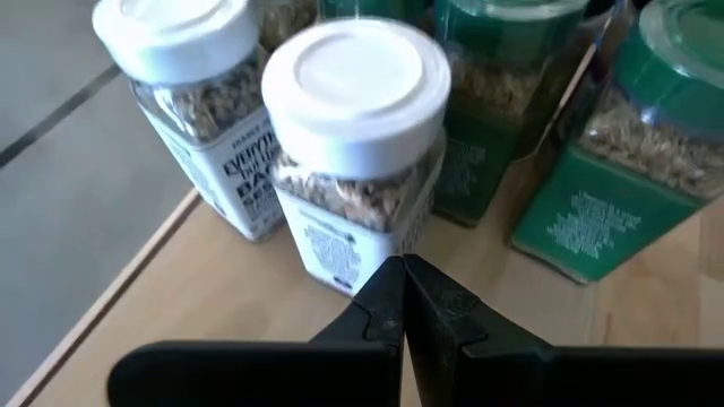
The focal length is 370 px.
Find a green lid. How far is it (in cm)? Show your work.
Pixel: (511, 32)
Edges: (437, 33), (572, 33)
Size in pixels = 572 − 437 = 135 px
Actual size ≈ 3.8 cm
Distance from the camera = focal length × actual size ÷ size in pixels = 370 × 3.8 ÷ 135 = 10.4 cm
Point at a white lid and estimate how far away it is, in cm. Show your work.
Pixel: (355, 80)
Edges: (264, 98), (447, 98)
Size in pixels = 447 − 264 = 183 px
Actual size ≈ 4.3 cm
Distance from the camera = focal length × actual size ÷ size in pixels = 370 × 4.3 ÷ 183 = 8.7 cm
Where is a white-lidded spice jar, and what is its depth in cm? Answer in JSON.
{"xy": [189, 55], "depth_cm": 10.0}
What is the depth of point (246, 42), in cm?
10.7
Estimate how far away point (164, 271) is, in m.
0.17
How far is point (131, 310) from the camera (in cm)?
16.5
